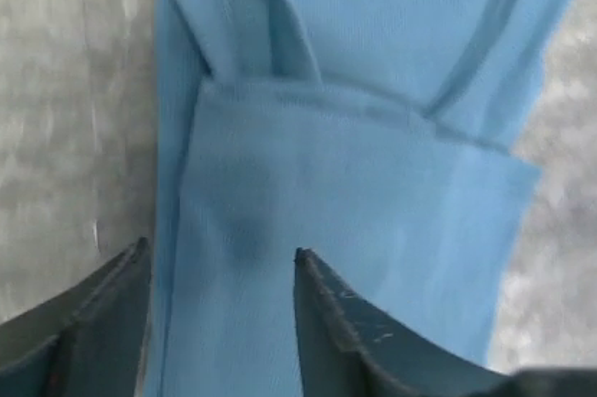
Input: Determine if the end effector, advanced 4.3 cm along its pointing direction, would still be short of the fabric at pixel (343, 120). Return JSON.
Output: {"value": true}
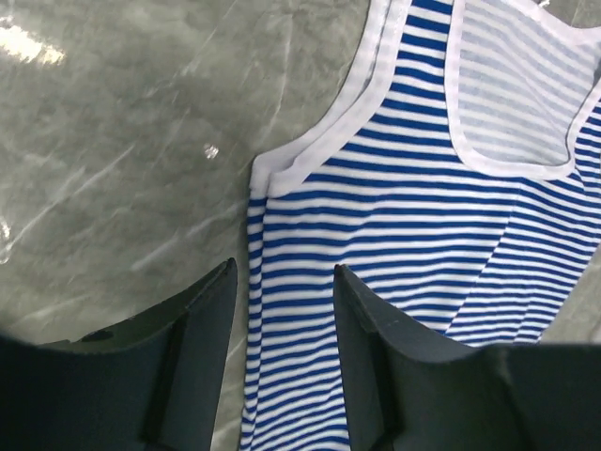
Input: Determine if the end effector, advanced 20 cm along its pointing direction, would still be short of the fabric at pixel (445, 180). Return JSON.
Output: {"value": false}
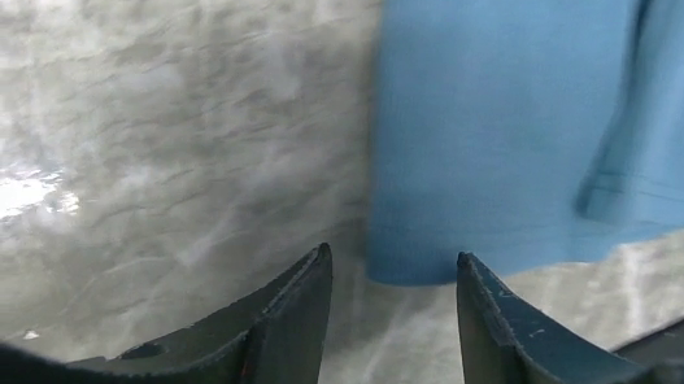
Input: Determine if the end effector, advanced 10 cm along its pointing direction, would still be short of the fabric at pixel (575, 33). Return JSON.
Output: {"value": false}
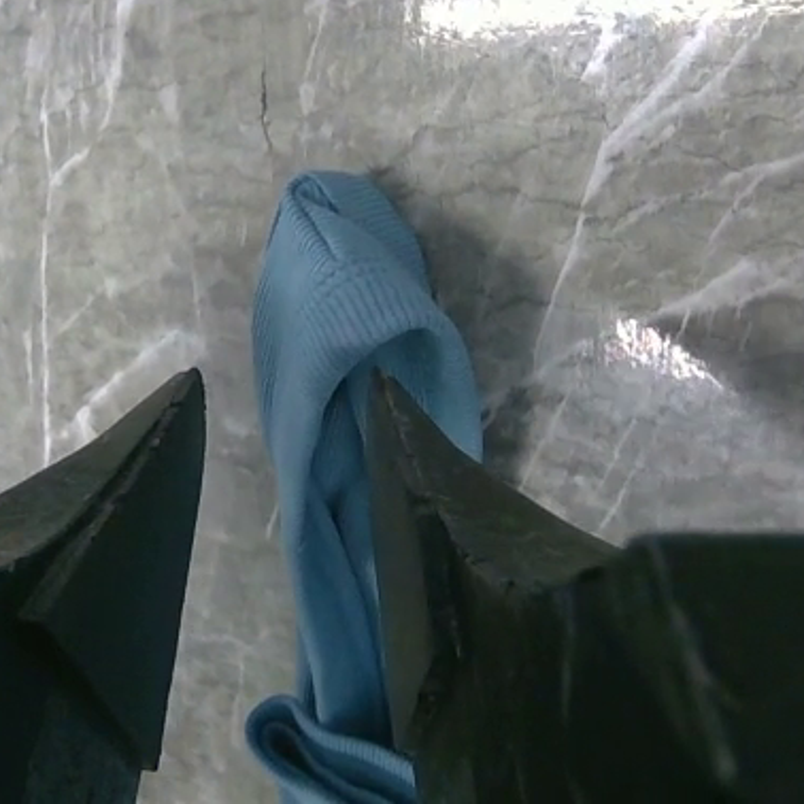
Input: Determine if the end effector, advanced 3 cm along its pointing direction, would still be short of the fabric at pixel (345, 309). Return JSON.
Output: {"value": false}
